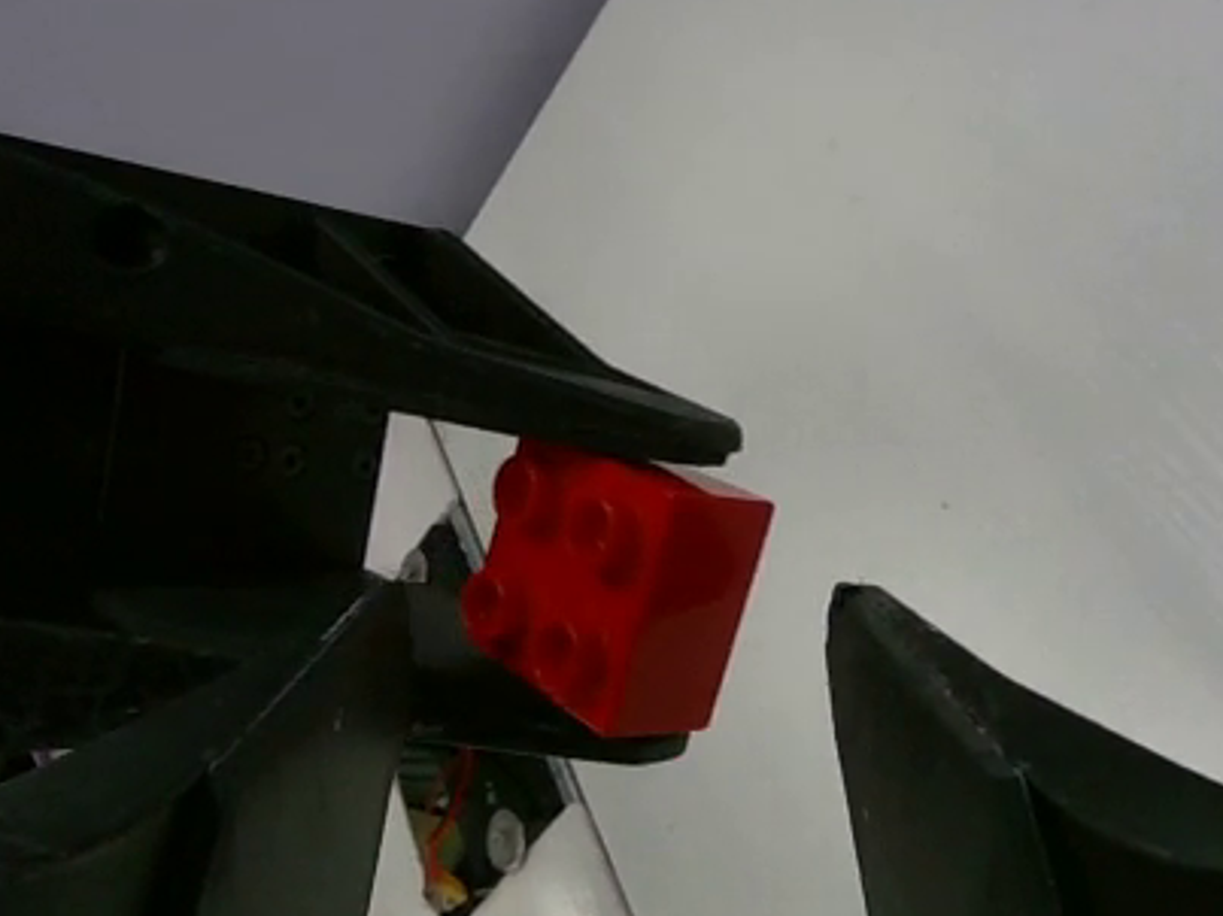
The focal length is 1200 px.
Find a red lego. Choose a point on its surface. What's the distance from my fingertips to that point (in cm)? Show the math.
Where the fingertips would meet: pixel (614, 602), depth ~ 14.9 cm
Red lego: pixel (608, 592), depth ~ 14.4 cm
Forward = object depth - fingertip depth = 14.4 - 14.9 = -0.5 cm
Right of the fingertips ~ -0.1 cm
Down from the fingertips ~ -0.2 cm
Straight-line distance = sqrt(forward**2 + right**2 + down**2) = sqrt((-0.5)**2 + (-0.1)**2 + (-0.2)**2) = 0.5 cm
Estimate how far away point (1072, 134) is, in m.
0.422
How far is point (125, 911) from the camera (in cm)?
6.8
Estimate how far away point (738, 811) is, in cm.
47.8
